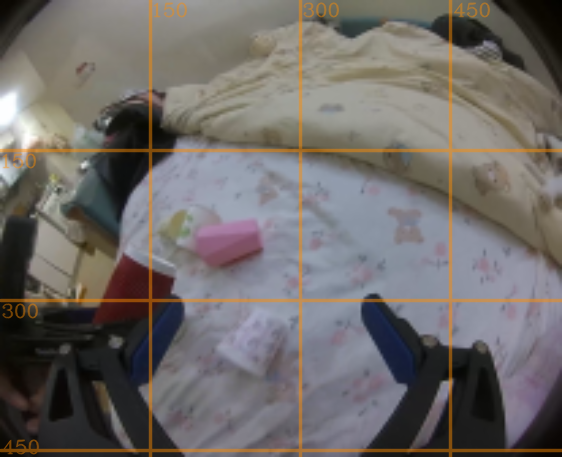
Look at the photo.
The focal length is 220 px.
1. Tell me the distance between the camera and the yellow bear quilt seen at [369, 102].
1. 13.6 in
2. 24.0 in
1
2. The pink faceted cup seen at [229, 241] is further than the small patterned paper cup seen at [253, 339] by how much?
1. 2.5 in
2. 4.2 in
2
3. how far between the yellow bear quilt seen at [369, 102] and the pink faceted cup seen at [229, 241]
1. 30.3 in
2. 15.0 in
2
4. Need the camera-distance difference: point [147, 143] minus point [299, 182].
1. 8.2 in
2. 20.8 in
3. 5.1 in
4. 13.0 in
2
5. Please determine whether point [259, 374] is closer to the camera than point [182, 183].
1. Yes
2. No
1
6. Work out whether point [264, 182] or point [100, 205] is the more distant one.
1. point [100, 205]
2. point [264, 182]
1
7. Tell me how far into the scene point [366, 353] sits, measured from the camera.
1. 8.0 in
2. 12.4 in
1
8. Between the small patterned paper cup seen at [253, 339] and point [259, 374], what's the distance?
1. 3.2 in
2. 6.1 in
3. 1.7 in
3
